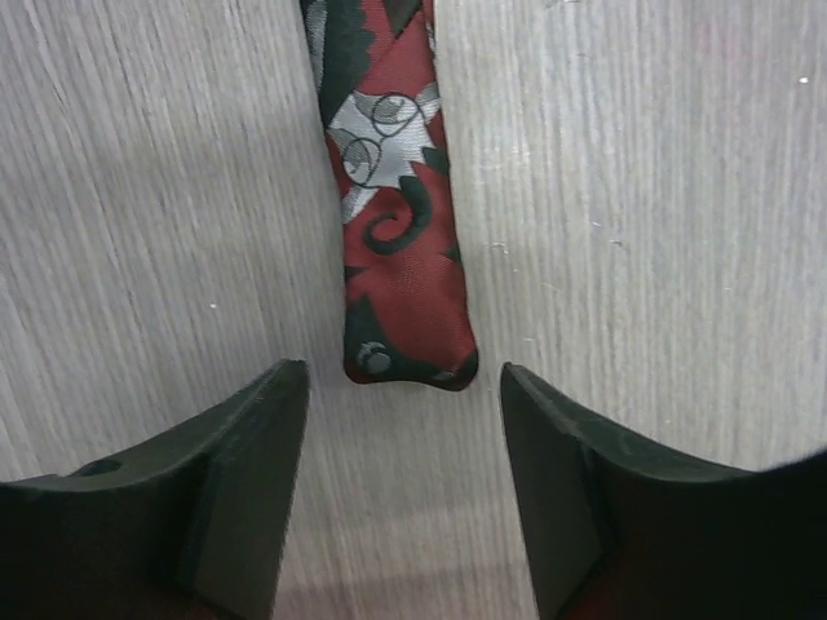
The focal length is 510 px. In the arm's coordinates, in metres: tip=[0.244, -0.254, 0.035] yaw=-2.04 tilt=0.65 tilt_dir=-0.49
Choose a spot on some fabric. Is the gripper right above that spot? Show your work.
Fabric: pixel (408, 332)
Going straight down, the gripper lands at: (403, 374)
Error right in the image ≈ 0.001 m
Error up in the image ≈ 0.017 m
Image right, in the arm's axes = (cos(yaw), sin(yaw)) = (cos(-2.04), sin(-2.04)) = (-0.452, -0.892)
Image up, in the arm's axes = (-sin(yaw), cos(yaw)) = (0.892, -0.452)
Move = error right * image right + error up * image up = 0.001 * (-0.452, -0.892) + 0.017 * (0.892, -0.452) = (0.015, -0.009) m
Target = tip + move = (0.244, -0.254) + (0.015, -0.009) = (0.259, -0.263) m
Length of the move = sqrt(0.015^2 + (-0.009)^2) = 0.017 m
Lined up (within 0.02 m)? 0.017 < 0.02, so yes
